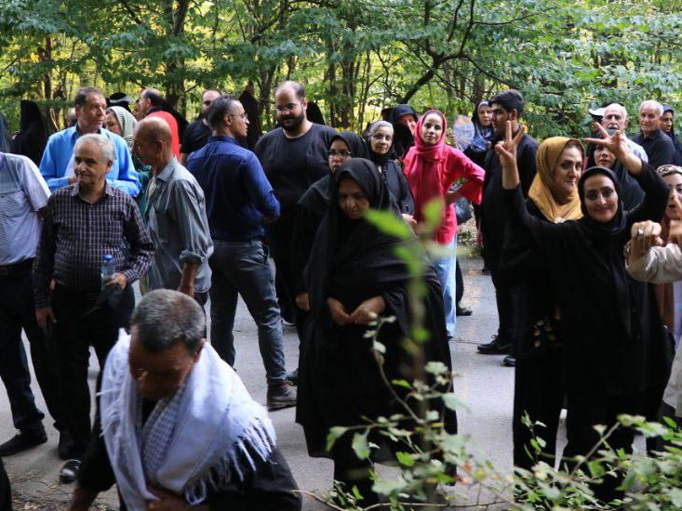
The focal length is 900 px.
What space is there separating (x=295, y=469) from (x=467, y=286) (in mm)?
5684

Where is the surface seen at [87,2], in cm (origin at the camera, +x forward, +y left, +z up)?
(1279, 353, 355)

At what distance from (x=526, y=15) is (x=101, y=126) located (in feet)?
19.9

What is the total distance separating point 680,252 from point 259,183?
3.64m

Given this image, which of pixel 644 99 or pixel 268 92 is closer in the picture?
pixel 644 99

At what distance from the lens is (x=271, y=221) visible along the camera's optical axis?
7065 millimetres

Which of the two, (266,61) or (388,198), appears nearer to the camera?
(388,198)

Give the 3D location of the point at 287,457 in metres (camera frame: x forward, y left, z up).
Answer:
(6.00, 0.35, -1.33)

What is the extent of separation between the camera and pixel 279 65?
48.8 feet

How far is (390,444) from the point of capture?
16.2ft

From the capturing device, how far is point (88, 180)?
5602mm

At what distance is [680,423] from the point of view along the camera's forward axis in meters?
4.34

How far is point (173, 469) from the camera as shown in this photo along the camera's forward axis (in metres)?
2.96

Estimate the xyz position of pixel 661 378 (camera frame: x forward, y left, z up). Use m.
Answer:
(4.68, -1.69, -0.65)

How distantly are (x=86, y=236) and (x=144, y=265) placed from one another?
1.38ft

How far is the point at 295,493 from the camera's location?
3.11 meters

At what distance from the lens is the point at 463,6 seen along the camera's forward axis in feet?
38.2

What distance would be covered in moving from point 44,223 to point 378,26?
707cm

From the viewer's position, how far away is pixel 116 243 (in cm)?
569

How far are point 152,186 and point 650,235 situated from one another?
3.63 meters

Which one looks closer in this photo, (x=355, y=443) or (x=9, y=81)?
(x=355, y=443)

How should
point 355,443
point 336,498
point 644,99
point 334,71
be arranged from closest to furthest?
1. point 355,443
2. point 336,498
3. point 644,99
4. point 334,71

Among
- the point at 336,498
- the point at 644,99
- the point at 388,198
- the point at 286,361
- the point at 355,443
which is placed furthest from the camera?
the point at 644,99
